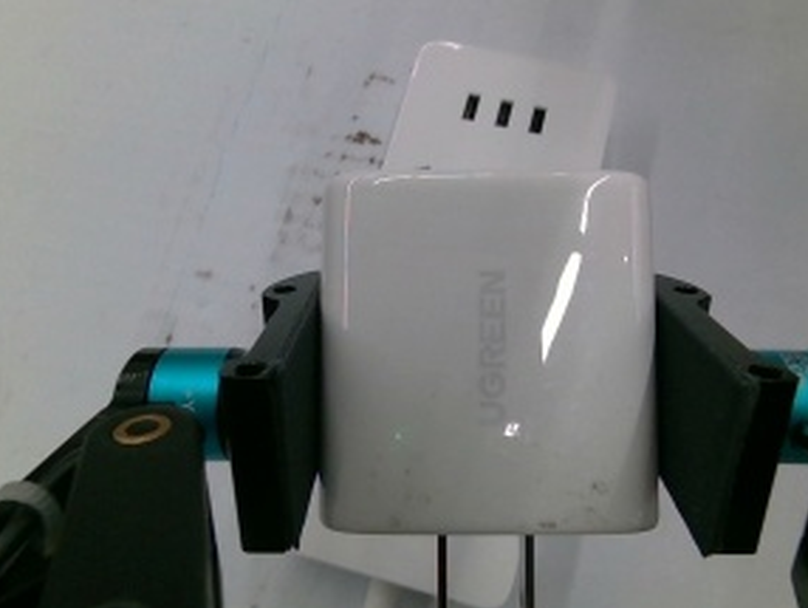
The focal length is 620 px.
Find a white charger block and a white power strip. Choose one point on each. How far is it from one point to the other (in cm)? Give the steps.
White charger block: pixel (487, 306), depth ≈ 8.9 cm
White power strip: pixel (501, 111), depth ≈ 25.4 cm
Offset across the image ≈ 8.5 cm
Depth offset = 25.4 - 8.9 = 16.5 cm
Distance = √(offset across the image² + depth offset²) = √(8.5² + 16.5²) = 18.6 cm
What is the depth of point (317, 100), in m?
0.294
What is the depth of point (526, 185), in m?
0.091
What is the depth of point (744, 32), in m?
0.290
